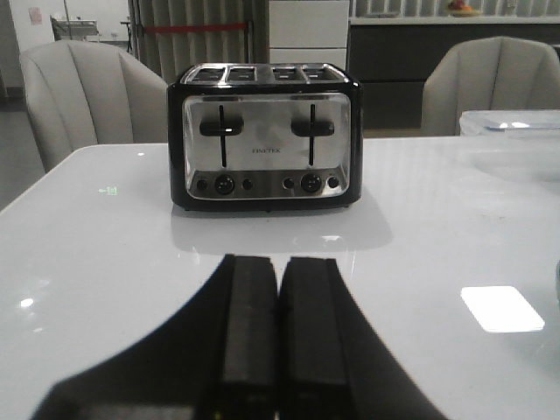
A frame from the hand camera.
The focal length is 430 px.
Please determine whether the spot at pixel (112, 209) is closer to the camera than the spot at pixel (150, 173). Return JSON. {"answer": true}
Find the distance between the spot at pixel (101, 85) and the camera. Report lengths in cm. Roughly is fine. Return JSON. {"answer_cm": 145}
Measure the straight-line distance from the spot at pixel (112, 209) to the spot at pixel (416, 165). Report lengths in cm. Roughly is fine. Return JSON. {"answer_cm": 51}
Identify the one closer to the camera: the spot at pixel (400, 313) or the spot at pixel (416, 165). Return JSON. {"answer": "spot at pixel (400, 313)"}
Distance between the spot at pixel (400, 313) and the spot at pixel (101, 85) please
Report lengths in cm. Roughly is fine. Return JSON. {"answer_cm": 136}
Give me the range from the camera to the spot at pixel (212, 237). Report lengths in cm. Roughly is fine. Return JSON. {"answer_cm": 53}
